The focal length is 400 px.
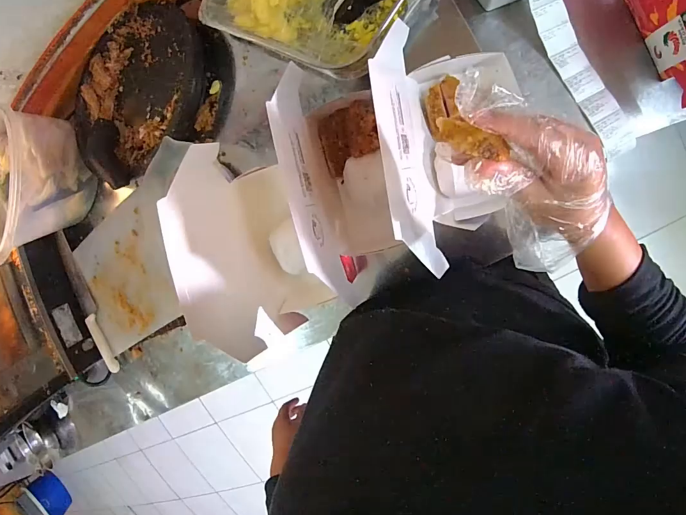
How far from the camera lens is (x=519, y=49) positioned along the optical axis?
505 millimetres

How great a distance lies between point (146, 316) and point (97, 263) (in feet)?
0.536

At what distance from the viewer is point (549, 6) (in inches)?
17.44

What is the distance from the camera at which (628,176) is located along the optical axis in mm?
1195

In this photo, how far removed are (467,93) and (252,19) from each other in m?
0.308

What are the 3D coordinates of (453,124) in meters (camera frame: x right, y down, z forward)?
(0.061, -0.079, 0.215)

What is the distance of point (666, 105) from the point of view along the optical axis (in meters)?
0.454

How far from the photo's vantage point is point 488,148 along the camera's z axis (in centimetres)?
20.8

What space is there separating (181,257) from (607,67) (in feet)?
2.234

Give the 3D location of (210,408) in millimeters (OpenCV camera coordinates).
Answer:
(-699, 720, 1796)

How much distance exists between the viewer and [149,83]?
0.546 meters

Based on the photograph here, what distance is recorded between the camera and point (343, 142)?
0.500 metres

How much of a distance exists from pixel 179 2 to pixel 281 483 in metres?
0.702

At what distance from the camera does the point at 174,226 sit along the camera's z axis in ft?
1.415

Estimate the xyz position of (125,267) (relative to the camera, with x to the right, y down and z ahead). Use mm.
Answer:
(-416, 13, 662)

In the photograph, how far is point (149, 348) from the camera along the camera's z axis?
704 millimetres
